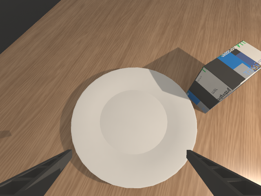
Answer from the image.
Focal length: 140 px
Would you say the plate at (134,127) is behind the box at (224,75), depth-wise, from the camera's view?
Yes.

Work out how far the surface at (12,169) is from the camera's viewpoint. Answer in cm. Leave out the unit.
25.8

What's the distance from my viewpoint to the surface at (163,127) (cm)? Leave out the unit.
28.5

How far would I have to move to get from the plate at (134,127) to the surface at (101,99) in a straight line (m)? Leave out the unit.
0.095

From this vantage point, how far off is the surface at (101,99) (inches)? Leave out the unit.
12.3

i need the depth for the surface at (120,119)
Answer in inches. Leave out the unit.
11.6

